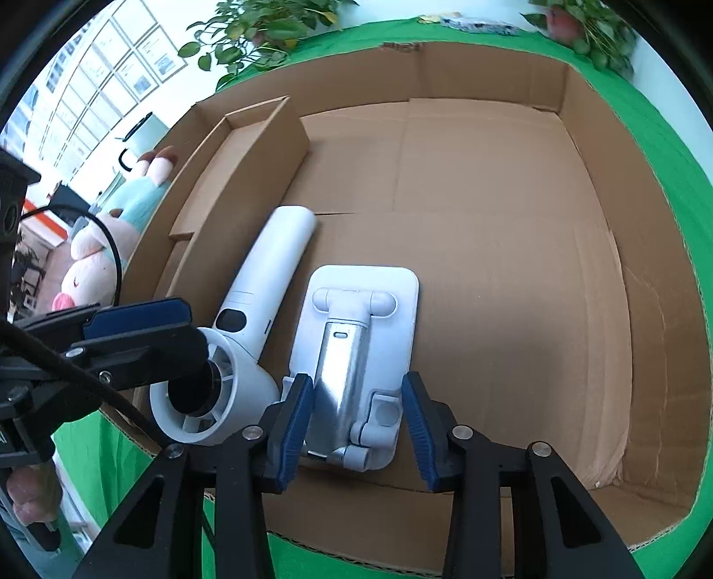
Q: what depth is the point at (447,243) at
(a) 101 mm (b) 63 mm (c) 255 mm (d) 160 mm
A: d
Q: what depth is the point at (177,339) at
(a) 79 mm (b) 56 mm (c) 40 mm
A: a
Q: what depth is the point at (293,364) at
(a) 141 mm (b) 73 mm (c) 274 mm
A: a
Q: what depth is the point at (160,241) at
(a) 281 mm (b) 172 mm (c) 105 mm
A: b
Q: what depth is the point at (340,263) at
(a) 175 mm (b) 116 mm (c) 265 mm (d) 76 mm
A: a
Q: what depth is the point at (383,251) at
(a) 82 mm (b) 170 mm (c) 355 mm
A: b
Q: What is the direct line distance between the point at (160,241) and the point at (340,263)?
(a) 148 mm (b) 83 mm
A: a
